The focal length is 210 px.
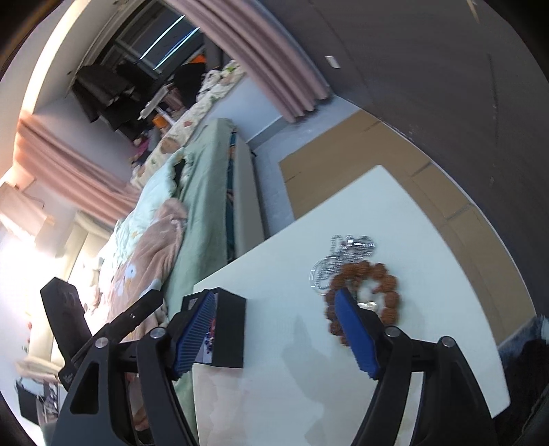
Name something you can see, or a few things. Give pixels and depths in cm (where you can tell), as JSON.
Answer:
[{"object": "silver chain", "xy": [347, 250]}, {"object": "brown bead bracelet", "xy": [386, 274]}, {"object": "box", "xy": [230, 329], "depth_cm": 27.9}, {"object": "table", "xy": [295, 395], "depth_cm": 20.2}]

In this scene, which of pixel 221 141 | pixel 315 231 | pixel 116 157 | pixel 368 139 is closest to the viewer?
pixel 315 231

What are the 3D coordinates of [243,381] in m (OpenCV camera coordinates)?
(-0.045, 0.214, 0.254)

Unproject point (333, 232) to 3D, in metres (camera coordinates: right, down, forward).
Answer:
(0.083, -0.004, 0.290)

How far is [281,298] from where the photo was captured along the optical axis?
0.29m

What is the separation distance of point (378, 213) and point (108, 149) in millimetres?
2672

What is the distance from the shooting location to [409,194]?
67.9 cm

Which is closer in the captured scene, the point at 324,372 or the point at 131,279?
the point at 324,372

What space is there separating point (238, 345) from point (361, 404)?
19.2 centimetres

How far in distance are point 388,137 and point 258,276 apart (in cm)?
97.4

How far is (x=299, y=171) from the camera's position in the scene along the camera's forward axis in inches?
46.65

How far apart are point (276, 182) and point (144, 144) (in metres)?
1.92

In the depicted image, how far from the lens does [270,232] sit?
1.08 metres

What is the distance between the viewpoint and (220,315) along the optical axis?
275 mm

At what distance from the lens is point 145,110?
1341mm

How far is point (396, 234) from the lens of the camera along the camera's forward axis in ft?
0.73

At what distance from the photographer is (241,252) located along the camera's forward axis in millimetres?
711

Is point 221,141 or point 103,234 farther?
point 103,234
